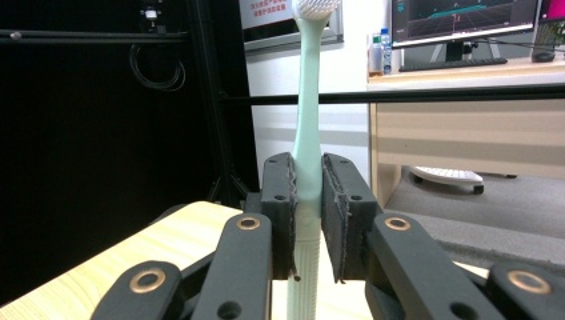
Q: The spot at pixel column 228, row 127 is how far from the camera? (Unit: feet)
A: 5
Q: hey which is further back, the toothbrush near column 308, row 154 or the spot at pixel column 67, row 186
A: spot at pixel column 67, row 186
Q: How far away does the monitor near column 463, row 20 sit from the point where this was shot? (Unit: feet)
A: 5
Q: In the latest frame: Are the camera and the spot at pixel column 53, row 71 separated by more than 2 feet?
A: Yes
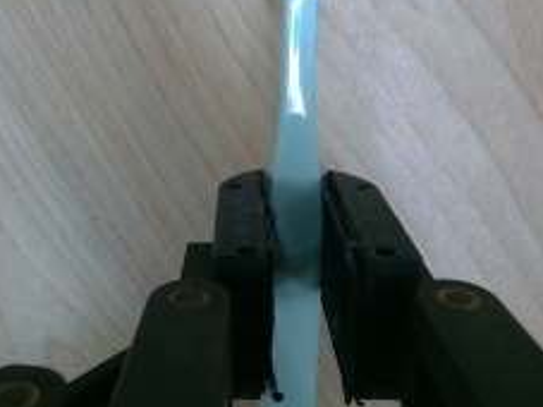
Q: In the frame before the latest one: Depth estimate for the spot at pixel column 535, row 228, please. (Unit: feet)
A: 4
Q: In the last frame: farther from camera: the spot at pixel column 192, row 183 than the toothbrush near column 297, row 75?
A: Yes
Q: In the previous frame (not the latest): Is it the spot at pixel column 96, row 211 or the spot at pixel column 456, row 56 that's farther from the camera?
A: spot at pixel column 456, row 56
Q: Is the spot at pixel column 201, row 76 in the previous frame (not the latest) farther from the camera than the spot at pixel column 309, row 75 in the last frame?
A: Yes
